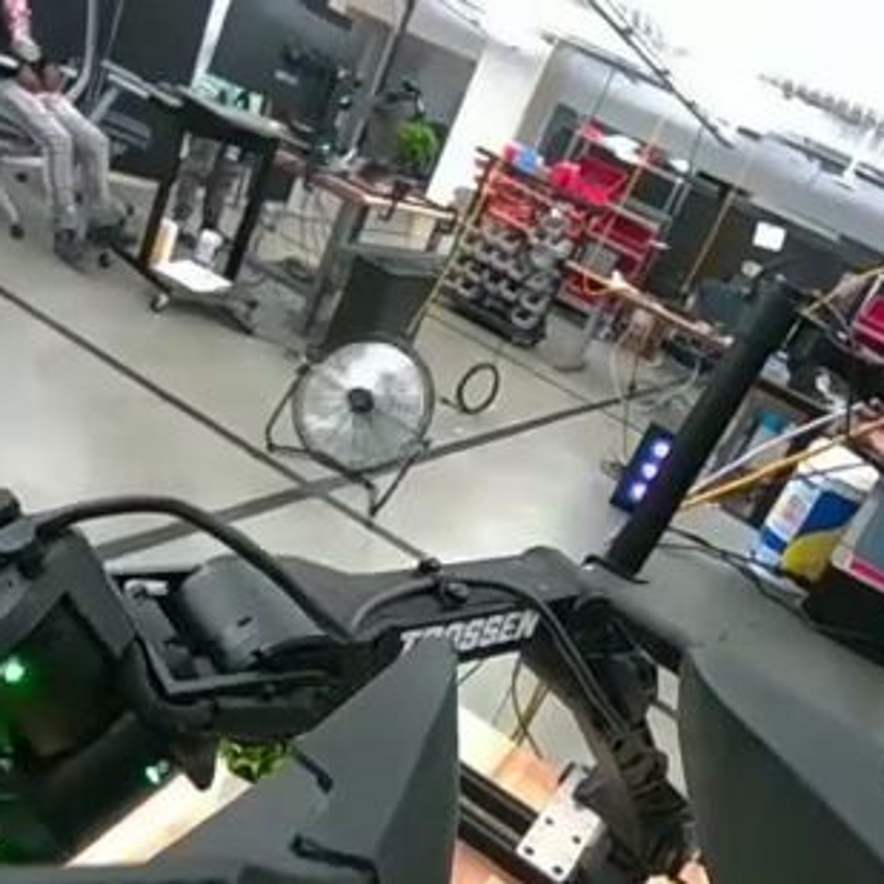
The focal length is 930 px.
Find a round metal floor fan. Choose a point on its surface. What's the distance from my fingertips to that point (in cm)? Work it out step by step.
Where the fingertips would meet: pixel (583, 685), depth ~ 11.0 cm
Round metal floor fan: pixel (364, 399), depth ~ 343.3 cm
Ahead = object depth - fingertip depth = 343.3 - 11.0 = 332.3 cm
Right of the fingertips ~ -50.0 cm
Down from the fingertips ~ -47.9 cm
Straight-line distance = sqrt(ahead**2 + right**2 + down**2) = sqrt(332.3**2 + (-50.0)**2 + (-47.9)**2) = 339.4 cm
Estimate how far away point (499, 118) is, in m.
4.89
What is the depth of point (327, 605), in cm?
39.6
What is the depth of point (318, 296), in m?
4.92
